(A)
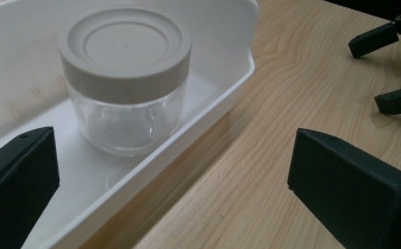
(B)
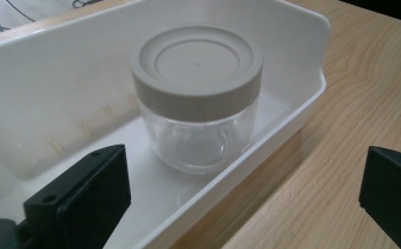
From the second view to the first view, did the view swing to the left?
no
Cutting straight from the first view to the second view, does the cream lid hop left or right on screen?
right
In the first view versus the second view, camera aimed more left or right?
right
